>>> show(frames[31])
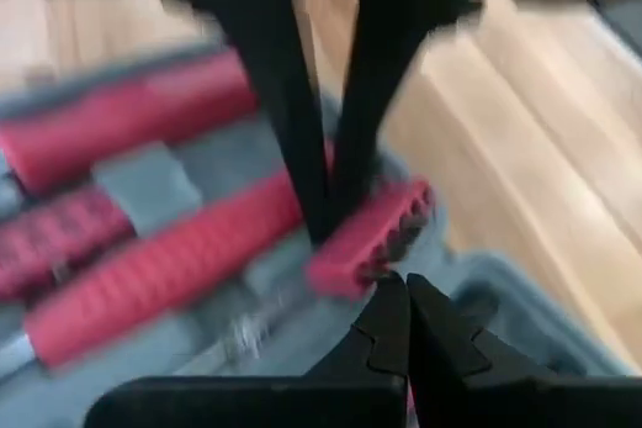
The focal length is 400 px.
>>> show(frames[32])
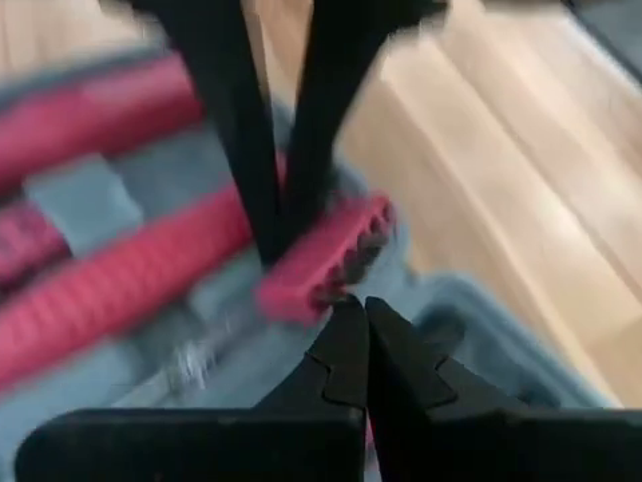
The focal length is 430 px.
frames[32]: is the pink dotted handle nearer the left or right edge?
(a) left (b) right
a
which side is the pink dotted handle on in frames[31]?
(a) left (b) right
a
